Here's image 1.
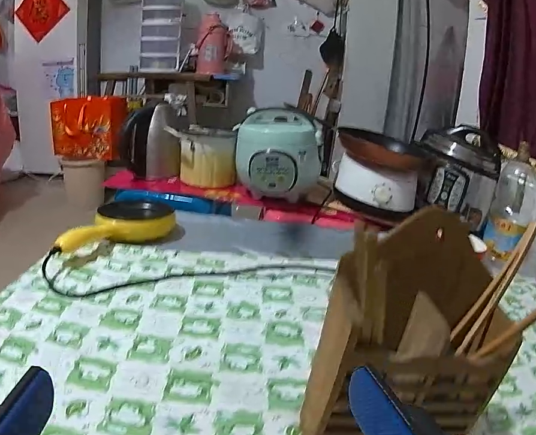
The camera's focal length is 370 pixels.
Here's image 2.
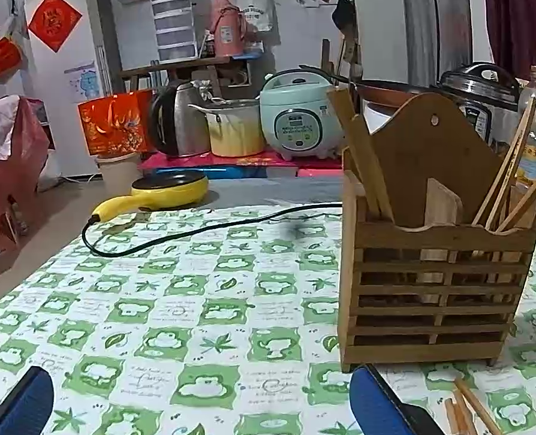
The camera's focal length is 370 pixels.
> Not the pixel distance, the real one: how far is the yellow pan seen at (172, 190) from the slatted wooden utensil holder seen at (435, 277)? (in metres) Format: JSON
{"value_m": 0.513}
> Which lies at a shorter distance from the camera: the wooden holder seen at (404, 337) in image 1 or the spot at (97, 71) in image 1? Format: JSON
{"value": "wooden holder seen at (404, 337) in image 1"}
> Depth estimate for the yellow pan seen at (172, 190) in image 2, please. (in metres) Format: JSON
{"value_m": 0.651}
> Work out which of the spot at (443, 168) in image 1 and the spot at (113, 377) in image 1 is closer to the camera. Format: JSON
{"value": "spot at (113, 377) in image 1"}
